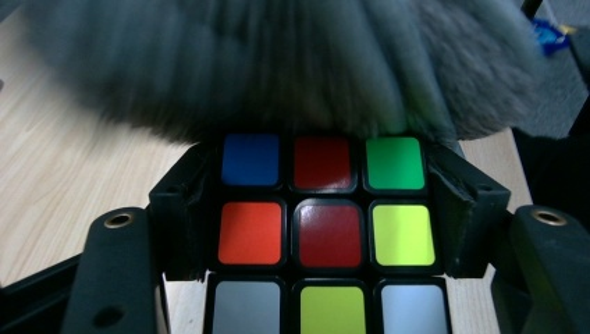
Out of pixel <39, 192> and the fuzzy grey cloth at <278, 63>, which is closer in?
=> the fuzzy grey cloth at <278, 63>
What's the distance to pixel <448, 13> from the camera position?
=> 3.2 in
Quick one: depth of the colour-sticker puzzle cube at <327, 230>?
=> 3.3 in
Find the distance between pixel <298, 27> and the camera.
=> 3.1 in
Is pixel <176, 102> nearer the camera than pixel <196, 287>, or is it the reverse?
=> pixel <176, 102>
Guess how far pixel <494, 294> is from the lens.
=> 2.9 in
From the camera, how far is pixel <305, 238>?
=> 3.2 in
